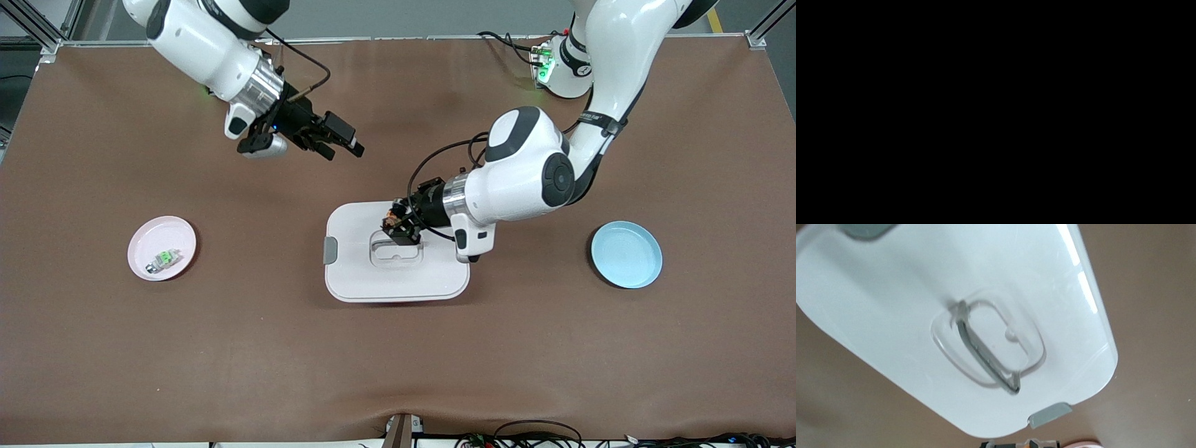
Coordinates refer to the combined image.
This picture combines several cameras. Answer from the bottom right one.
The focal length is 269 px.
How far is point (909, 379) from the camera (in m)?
0.30
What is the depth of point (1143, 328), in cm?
49.9
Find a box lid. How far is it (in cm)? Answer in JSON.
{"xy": [899, 328], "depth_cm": 25.1}
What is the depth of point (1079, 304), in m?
0.26
